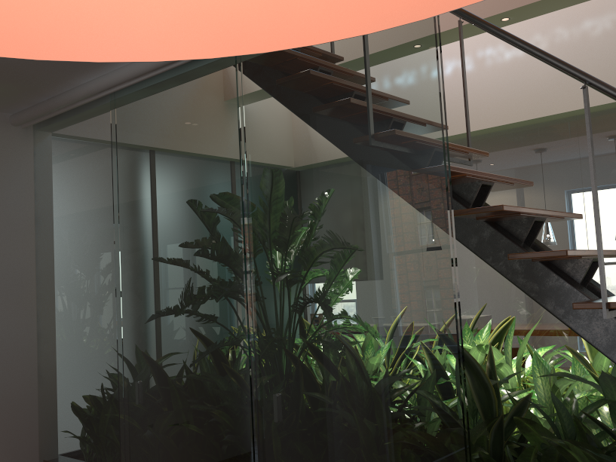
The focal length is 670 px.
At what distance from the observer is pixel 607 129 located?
163 inches

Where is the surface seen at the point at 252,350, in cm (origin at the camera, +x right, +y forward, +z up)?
(-22, 263, -47)

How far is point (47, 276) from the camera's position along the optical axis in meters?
3.77

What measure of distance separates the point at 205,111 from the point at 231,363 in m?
1.06

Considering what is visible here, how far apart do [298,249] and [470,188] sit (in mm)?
746

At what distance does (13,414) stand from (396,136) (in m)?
2.76

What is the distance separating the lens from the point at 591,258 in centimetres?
229

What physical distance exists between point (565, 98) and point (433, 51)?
239 cm

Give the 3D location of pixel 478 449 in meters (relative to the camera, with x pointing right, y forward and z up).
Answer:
(0.61, 2.40, -0.79)

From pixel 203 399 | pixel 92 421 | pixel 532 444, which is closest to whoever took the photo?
pixel 532 444

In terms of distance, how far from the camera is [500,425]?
2.33 m

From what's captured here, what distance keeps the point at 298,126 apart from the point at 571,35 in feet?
8.19

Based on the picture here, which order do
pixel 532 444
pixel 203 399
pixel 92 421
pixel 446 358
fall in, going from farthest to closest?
pixel 92 421
pixel 203 399
pixel 532 444
pixel 446 358

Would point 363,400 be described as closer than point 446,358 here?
No

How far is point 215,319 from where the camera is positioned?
2.78m

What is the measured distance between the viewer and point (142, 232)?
3.13 m

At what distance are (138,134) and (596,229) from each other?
209 cm

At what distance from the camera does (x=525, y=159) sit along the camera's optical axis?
4.48m

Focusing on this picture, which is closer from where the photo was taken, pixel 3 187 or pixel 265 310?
pixel 265 310

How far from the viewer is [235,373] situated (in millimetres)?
2691

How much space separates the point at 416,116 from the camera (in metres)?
2.16

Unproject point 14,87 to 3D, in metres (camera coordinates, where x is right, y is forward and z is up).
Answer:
(-1.47, 3.35, 0.72)

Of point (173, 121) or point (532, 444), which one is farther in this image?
point (173, 121)
